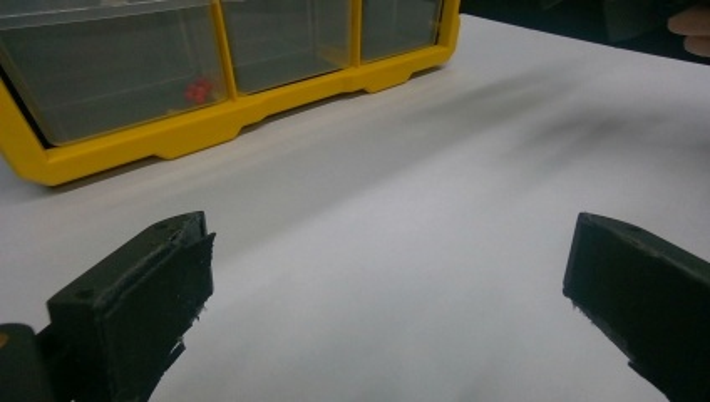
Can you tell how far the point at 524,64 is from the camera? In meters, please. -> Approximately 0.433 m.
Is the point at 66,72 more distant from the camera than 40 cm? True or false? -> false
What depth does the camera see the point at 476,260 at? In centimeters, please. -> It's 19.6 cm away.
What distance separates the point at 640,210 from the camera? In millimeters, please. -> Approximately 231 mm.
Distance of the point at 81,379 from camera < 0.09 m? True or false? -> true
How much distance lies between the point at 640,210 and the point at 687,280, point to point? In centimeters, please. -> My estimate is 21.0 cm.
